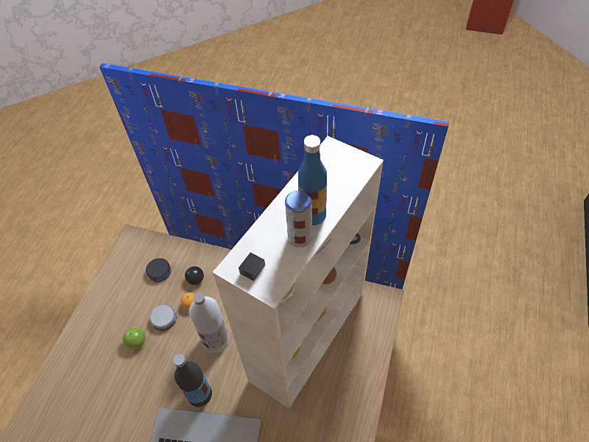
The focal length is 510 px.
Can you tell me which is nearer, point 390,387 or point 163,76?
point 163,76

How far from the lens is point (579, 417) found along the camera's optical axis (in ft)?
7.72

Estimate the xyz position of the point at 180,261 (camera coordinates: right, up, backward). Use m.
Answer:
(-0.420, -0.148, -1.894)

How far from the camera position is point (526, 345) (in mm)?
2563

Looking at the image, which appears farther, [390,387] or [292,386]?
[390,387]

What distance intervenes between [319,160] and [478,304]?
2.02 m

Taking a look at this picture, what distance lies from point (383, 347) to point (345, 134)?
2.289 ft

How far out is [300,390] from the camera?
1592 mm

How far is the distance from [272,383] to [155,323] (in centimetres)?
48.5

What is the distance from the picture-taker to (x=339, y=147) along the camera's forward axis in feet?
4.14

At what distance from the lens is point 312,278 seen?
124.3 centimetres

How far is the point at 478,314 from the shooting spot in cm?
267.0

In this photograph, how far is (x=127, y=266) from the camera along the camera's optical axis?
6.197 feet

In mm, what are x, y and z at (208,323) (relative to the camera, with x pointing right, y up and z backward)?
(-251, -298, -1498)

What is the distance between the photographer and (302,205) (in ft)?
3.26

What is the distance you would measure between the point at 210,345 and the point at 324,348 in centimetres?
36.5

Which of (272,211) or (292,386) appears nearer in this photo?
(272,211)
